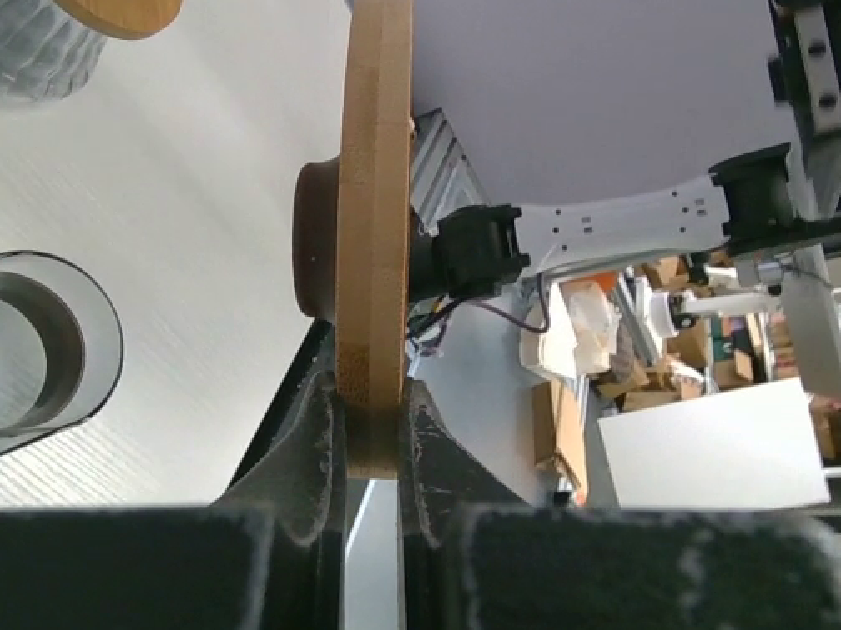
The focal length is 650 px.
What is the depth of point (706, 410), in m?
3.428
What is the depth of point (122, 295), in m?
0.429
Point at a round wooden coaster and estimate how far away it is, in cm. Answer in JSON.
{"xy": [374, 147], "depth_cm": 11.6}
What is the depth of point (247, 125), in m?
0.564
